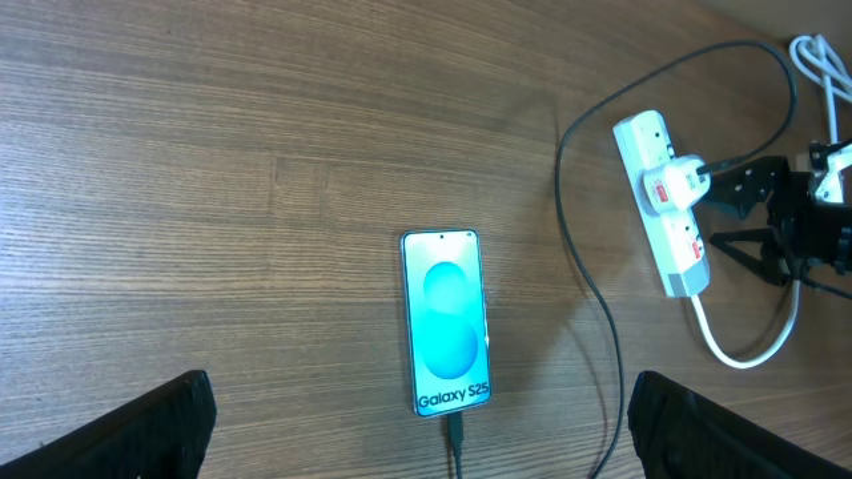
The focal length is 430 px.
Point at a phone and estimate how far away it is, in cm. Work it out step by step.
Pixel: (442, 261)
Edge pixels: (439, 230), (454, 409)
Span in pixels = √((454 − 439)² + (409 − 230)²) = 180 px
Actual span ≈ 14.5 cm
Distance from the camera = focal length × actual span / span in pixels = 430 × 14.5 / 180 = 34.6 cm
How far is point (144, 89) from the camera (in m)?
0.28
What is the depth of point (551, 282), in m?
0.41
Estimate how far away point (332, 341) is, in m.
0.32
